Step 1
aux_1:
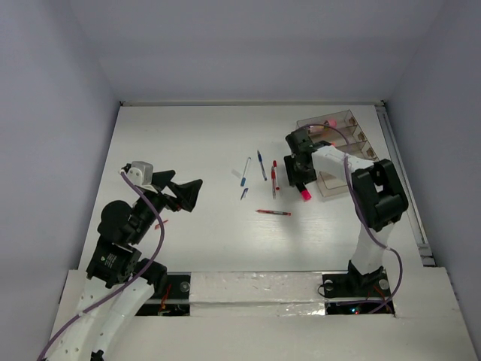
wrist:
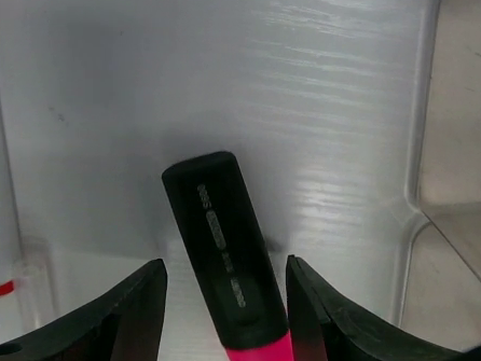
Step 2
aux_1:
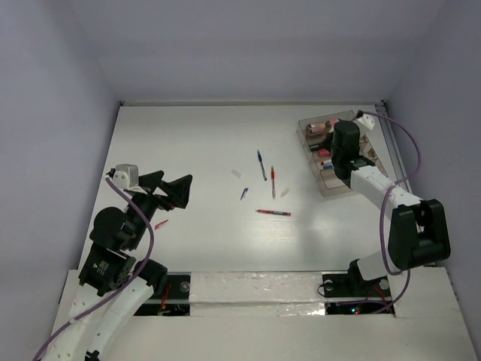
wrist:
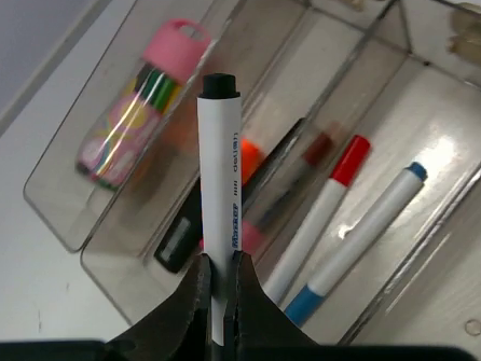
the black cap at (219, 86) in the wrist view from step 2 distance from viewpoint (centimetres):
13.0
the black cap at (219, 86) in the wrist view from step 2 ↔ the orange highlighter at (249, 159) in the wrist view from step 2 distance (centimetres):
15.1
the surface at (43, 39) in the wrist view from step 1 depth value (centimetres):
12.1
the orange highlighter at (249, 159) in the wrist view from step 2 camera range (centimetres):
28.0
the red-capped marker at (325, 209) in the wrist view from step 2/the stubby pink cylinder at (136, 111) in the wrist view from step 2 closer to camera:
red-capped marker
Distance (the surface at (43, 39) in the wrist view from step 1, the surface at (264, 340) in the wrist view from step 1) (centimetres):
12.0
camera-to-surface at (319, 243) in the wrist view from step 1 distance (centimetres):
15.8
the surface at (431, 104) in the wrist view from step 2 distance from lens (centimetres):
24.8
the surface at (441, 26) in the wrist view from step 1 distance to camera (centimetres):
12.5
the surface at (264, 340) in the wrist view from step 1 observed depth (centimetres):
15.1
